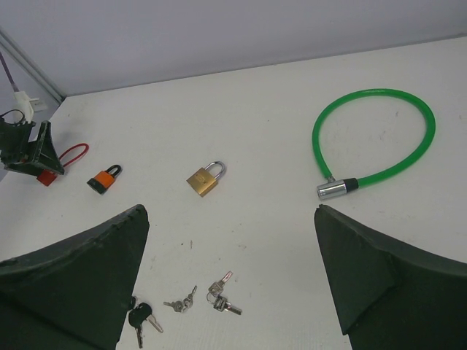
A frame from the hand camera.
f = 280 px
fingertips to the brass padlock along approach axis = 23.7 cm.
the key at column 221, row 305 z-depth = 38.1 cm.
required lateral move for the key at column 221, row 305 = Left.
